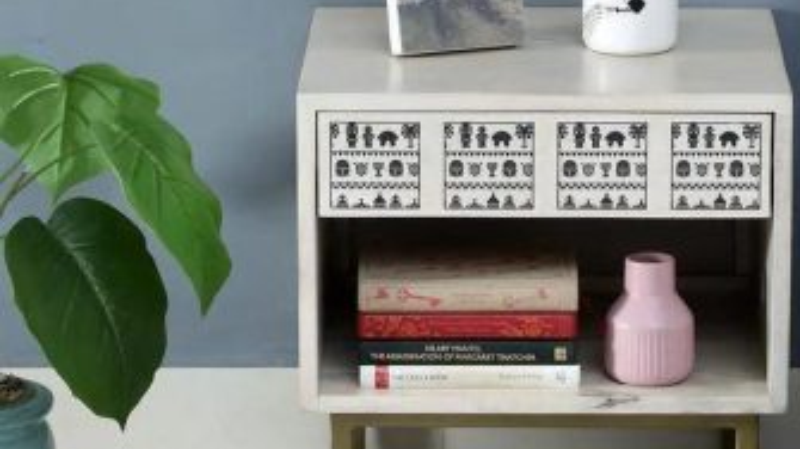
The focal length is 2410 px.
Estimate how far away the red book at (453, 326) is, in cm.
275.6
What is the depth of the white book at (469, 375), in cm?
275.4
